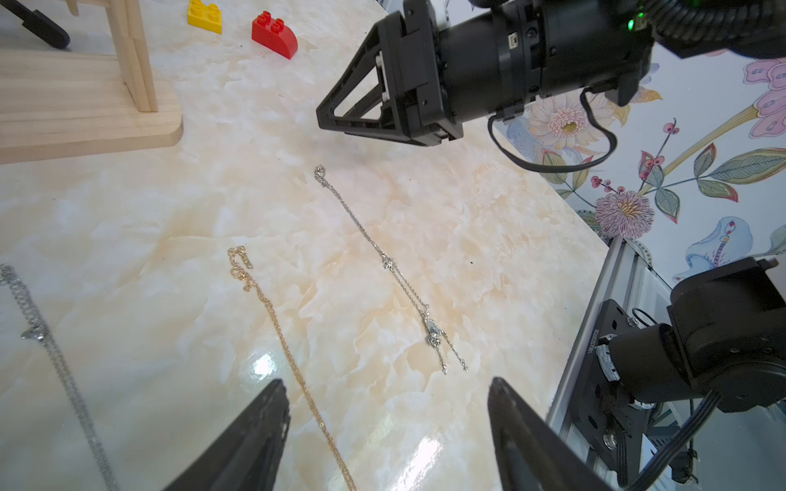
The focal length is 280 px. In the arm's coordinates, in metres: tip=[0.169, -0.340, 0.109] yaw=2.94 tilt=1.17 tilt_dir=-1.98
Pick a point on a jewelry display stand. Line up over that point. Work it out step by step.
Jewelry display stand: pixel (80, 104)
Where the gripper would land: (318, 423)
Error right in the picture ≈ -0.196 m
Error up in the picture ≈ 0.166 m
Picture right, in the arm's axes = (cos(yaw), sin(yaw)) = (cos(2.94), sin(2.94)) = (-0.980, 0.200)
Picture up, in the arm's axes = (-sin(yaw), cos(yaw)) = (-0.200, -0.980)
Move = error right · picture right + error up · picture up = -0.196 · (-0.980, 0.200) + 0.166 · (-0.200, -0.980) = (0.159, -0.202) m
Target = tip + move = (0.169, -0.340) + (0.159, -0.202) = (0.328, -0.542) m
Distance to move = √(0.159² + (-0.202)²) = 0.257 m
Lined up already (within 0.02 m)? 0.257 ≥ 0.02, so no
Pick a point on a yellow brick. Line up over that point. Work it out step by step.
Yellow brick: pixel (203, 16)
Where the gripper would land: (318, 423)
Error right in the picture ≈ -0.187 m
Error up in the picture ≈ 0.348 m
Picture right, in the arm's axes = (cos(yaw), sin(yaw)) = (cos(2.94), sin(2.94)) = (-0.980, 0.200)
Picture up, in the arm's axes = (-sin(yaw), cos(yaw)) = (-0.200, -0.980)
Move = error right · picture right + error up · picture up = -0.187 · (-0.980, 0.200) + 0.348 · (-0.200, -0.980) = (0.114, -0.378) m
Target = tip + move = (0.169, -0.340) + (0.114, -0.378) = (0.283, -0.718) m
Distance to move = √(0.114² + (-0.378)²) = 0.395 m
Lined up already (within 0.02 m)? 0.395 ≥ 0.02, so no
